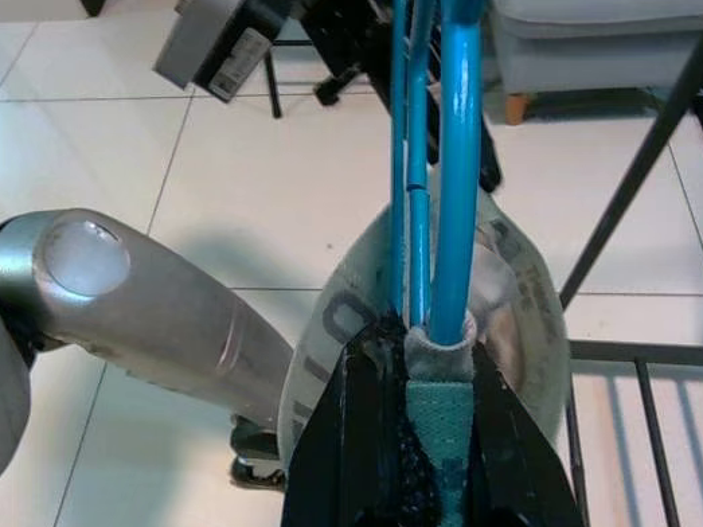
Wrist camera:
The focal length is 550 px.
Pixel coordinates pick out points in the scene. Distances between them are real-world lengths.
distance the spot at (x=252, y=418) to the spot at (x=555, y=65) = 830 millimetres
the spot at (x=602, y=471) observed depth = 818 millimetres
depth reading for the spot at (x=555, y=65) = 971 millimetres
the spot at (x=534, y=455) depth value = 71 millimetres
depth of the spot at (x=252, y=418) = 490 millimetres
